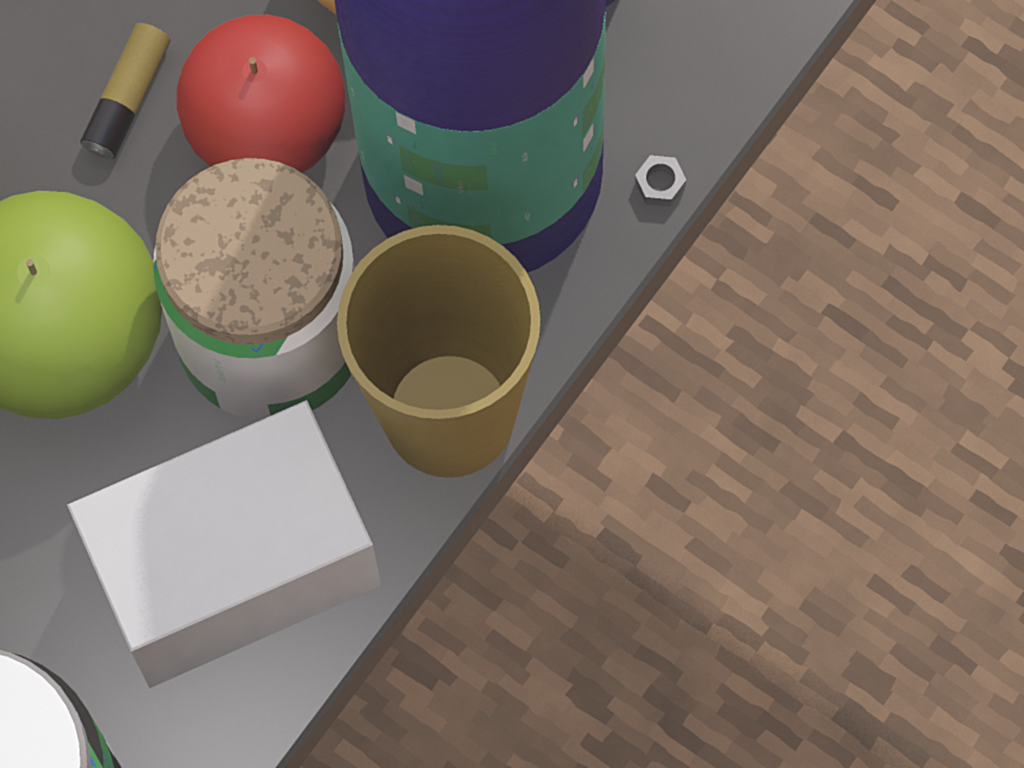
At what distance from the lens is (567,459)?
220.0cm

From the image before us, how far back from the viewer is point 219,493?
1.317 metres

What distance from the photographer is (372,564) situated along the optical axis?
4.382 ft

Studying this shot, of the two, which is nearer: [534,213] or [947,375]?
[534,213]

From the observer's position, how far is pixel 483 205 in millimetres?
1322

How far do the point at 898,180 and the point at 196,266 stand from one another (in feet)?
3.306

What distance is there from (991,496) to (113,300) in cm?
95.4

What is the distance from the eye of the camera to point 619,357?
87.30 inches

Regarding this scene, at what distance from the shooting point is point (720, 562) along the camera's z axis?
7.157 ft

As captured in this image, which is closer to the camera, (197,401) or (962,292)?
(197,401)

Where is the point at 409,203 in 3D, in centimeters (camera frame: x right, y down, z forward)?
(-3.6, -6.3, 134.0)

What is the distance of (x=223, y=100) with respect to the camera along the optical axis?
1366 millimetres

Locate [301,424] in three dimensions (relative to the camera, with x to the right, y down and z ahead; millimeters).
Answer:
(-72, 14, 1324)

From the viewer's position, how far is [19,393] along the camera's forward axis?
133.8 cm

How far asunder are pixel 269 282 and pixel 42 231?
91mm

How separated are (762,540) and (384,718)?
0.774 ft

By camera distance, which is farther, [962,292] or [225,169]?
[962,292]

